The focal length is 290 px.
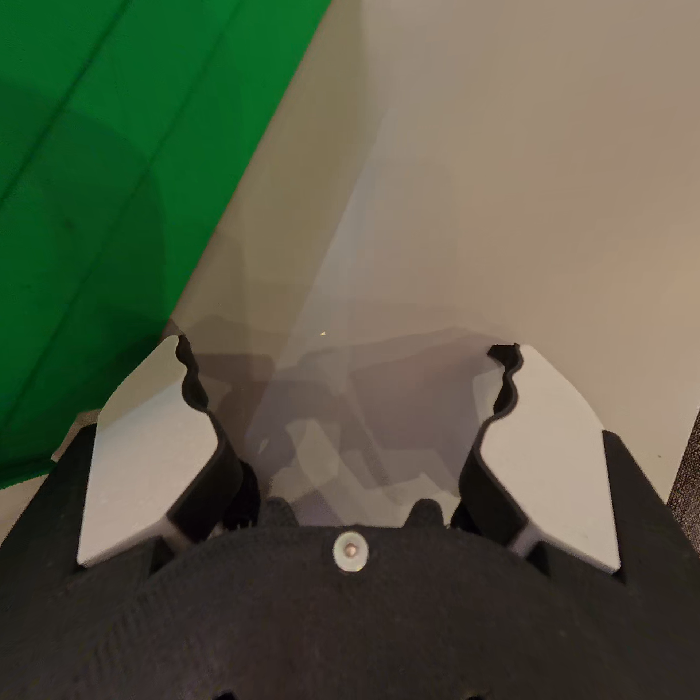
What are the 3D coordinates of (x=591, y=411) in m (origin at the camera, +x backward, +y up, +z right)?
(-0.083, -0.017, 0.068)

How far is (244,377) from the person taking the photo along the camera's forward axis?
0.437ft

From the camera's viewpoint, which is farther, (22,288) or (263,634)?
(22,288)

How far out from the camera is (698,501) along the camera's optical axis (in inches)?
30.29

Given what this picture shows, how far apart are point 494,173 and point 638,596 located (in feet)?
0.534

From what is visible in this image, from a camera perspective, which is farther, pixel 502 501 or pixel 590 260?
pixel 590 260

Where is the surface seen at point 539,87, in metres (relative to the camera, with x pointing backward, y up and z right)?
(-0.152, 0.136, 0.098)

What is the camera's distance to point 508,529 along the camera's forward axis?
0.200 ft

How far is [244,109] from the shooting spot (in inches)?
4.93

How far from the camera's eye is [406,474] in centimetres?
12.9

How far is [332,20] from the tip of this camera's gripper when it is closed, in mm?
164

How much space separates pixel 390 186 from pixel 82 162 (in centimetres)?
11.7

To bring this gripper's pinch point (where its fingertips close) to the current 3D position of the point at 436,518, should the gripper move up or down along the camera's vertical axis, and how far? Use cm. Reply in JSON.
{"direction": "down", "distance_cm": 4.3}

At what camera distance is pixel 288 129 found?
0.147 meters

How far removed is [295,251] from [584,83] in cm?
17.3

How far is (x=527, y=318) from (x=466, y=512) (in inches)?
3.60

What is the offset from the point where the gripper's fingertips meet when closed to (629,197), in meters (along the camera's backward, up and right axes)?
(-0.001, 0.065, 0.137)

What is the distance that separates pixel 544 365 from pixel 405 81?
15.7cm

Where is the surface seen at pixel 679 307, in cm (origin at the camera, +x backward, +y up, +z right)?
(-13.8, 2.0, 15.5)

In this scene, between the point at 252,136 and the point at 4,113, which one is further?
the point at 252,136

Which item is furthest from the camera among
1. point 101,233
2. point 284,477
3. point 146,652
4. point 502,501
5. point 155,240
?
point 284,477

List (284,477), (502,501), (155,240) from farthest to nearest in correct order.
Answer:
(284,477), (155,240), (502,501)

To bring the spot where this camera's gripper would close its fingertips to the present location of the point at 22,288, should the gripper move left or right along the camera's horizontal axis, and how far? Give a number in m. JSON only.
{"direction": "left", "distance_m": 0.081}

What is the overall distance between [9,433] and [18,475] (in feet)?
0.058

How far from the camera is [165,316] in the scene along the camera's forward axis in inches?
5.22

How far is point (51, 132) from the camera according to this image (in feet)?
0.214

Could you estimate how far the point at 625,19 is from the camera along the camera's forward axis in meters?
0.156
